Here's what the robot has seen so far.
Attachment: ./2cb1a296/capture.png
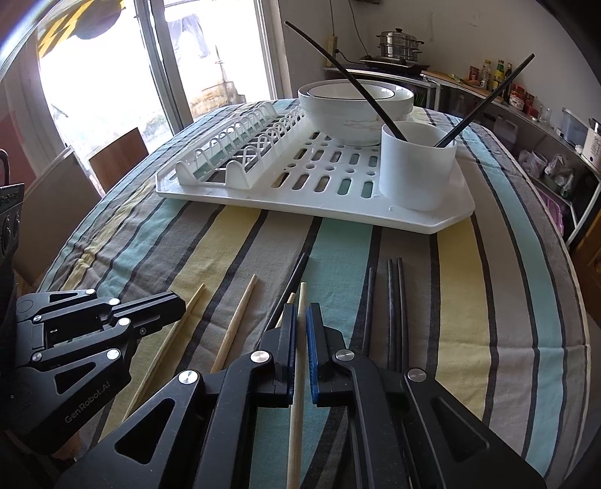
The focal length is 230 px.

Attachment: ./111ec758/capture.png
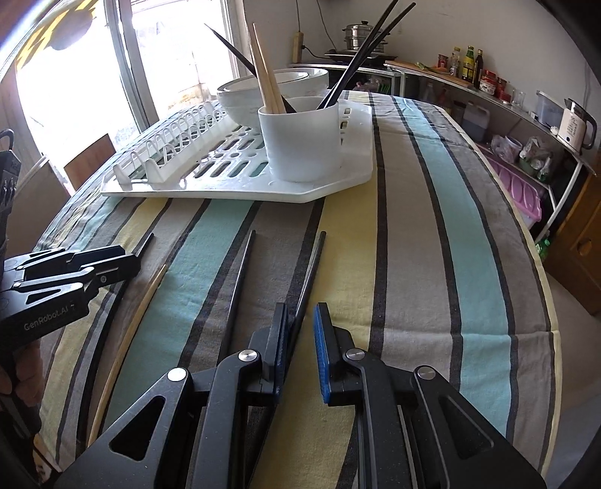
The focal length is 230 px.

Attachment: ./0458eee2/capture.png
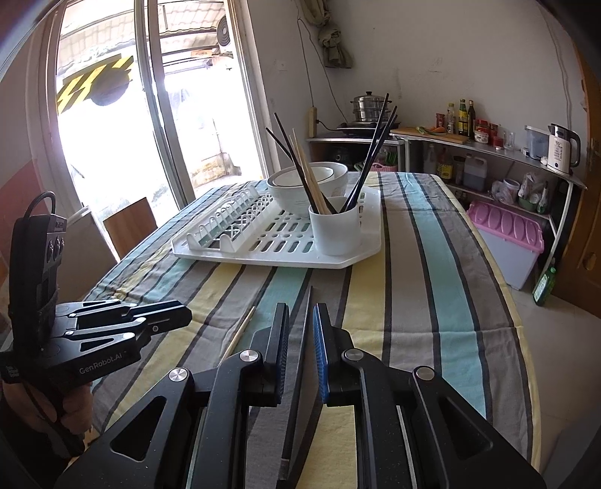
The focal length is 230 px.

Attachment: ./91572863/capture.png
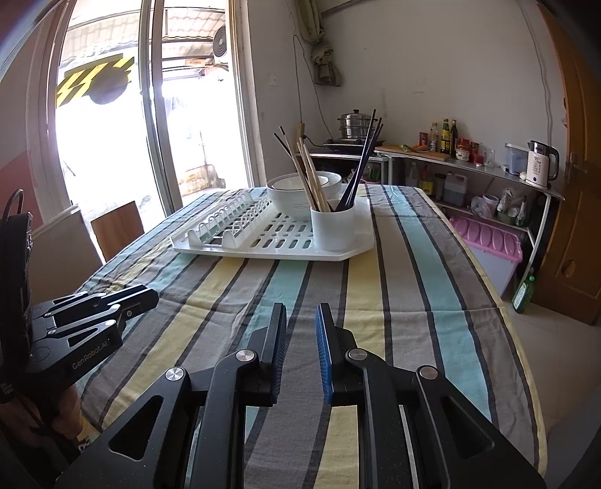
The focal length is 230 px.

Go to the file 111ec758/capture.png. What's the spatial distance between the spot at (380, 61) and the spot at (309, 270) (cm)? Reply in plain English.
That's roughly 132.7 cm.
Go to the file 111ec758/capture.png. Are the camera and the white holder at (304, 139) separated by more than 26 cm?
no
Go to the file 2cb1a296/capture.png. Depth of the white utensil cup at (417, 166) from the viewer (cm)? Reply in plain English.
Roughly 15.2 cm from the viewpoint.
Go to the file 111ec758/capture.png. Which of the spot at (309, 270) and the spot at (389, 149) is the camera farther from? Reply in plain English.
I think the spot at (389, 149).
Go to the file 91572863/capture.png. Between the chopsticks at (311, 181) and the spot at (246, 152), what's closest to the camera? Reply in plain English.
That's the chopsticks at (311, 181).
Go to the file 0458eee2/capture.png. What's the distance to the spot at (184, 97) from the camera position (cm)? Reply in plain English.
219.4 cm, roughly.
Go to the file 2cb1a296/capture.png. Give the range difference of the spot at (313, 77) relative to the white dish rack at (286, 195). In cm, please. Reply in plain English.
The spot at (313, 77) is 94.7 cm farther back.
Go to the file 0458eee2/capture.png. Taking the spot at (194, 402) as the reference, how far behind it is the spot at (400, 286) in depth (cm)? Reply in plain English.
It's 20.0 cm deeper.
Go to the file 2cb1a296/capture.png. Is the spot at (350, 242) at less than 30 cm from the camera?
yes
